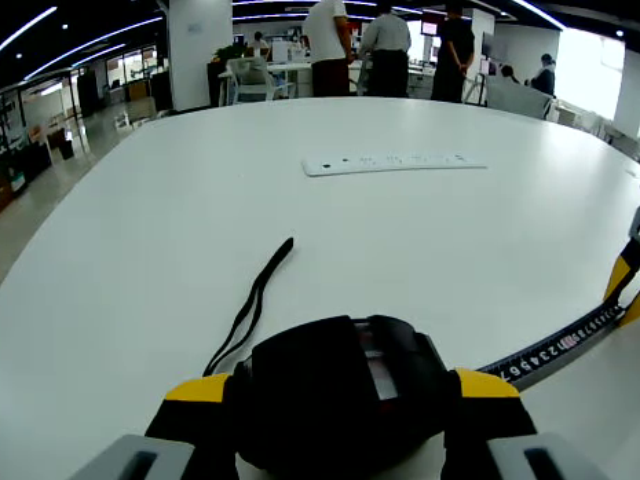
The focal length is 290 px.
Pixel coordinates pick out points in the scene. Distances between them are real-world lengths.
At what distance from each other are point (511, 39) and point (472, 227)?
7.24 m

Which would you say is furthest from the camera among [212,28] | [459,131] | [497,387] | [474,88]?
[212,28]

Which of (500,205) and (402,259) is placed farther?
(500,205)

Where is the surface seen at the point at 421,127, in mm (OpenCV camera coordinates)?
(222, -255, 585)

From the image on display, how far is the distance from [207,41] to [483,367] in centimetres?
571.9

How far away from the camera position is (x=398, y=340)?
8.7cm

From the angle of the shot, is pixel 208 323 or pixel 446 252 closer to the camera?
pixel 208 323

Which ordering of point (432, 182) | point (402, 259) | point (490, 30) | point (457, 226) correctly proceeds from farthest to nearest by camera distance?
point (490, 30)
point (432, 182)
point (457, 226)
point (402, 259)

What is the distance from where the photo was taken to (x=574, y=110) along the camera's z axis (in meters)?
3.48

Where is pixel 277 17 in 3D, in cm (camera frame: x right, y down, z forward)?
(-117.3, -524.4, 532.8)

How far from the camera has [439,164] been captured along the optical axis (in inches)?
15.94

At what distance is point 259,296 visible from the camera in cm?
20.2

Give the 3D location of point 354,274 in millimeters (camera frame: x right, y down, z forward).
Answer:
(27, 27, 224)

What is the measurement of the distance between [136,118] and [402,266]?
578.7 centimetres

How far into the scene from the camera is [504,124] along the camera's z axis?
2.434 feet

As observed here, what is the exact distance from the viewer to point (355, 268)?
0.752 feet

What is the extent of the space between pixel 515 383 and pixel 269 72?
9.137 ft

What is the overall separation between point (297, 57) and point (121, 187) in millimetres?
5307

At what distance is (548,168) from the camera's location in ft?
1.47

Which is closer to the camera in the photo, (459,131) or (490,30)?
(459,131)

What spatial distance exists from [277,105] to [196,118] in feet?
0.77

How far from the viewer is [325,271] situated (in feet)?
0.74

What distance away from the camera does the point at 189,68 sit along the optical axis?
4.13m
